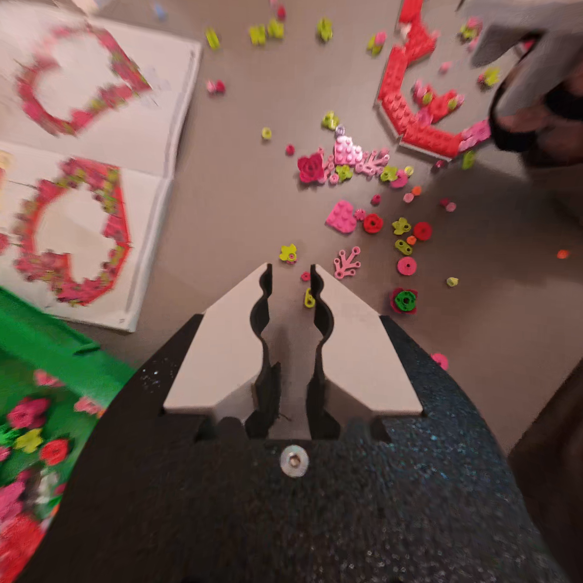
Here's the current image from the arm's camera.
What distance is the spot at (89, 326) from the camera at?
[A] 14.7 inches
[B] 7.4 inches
[B]
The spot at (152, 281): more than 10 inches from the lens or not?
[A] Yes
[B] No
[B]
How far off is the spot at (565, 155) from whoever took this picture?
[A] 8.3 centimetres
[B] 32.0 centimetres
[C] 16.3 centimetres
[C]
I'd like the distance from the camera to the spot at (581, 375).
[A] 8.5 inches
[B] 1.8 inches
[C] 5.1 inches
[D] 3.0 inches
[A]
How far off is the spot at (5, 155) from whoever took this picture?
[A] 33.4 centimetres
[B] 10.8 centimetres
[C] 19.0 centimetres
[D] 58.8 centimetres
[C]
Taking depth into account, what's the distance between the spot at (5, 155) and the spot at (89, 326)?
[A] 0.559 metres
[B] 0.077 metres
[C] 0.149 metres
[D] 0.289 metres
[C]
